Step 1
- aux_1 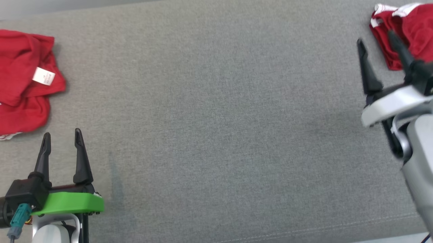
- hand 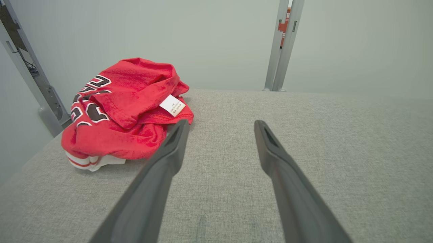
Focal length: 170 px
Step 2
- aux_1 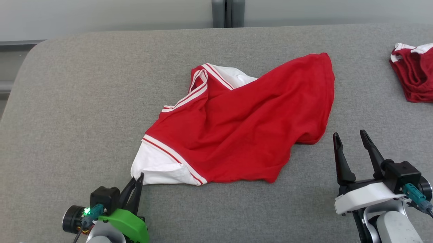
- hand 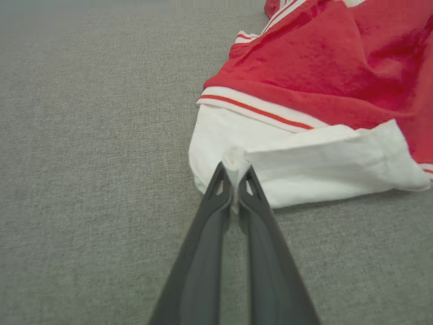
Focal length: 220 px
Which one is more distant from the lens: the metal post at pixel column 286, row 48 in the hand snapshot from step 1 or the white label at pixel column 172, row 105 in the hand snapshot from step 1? metal post
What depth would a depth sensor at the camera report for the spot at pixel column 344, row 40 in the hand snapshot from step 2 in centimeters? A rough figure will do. 15
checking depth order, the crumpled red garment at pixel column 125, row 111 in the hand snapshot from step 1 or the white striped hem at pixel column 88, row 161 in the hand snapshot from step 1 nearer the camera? white striped hem
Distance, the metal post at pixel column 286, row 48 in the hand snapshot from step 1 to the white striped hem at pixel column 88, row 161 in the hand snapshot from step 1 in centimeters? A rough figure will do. 67
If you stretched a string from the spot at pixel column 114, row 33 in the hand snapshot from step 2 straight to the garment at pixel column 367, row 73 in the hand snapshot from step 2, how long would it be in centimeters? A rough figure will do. 25
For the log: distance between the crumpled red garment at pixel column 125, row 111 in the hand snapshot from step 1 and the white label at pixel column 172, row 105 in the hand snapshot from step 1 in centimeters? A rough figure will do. 7
